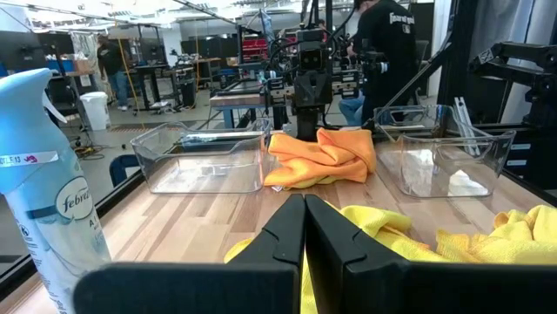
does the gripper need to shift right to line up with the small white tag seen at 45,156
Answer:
No.
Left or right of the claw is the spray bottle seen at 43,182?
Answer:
Left.
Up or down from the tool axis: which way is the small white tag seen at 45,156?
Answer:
Down.
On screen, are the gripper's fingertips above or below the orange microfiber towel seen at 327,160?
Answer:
Below.
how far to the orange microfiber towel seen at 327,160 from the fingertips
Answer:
Approximately 42.4 centimeters.
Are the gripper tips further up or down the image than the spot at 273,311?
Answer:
Up.
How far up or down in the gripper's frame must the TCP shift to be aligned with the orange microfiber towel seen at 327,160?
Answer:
Down 12.6 centimeters.
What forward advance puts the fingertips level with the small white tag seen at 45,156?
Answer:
Approximately 12.5 centimeters.
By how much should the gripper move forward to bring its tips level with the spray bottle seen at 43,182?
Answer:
Approximately 11.9 centimeters.
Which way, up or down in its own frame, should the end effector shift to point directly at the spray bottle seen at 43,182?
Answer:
Down.
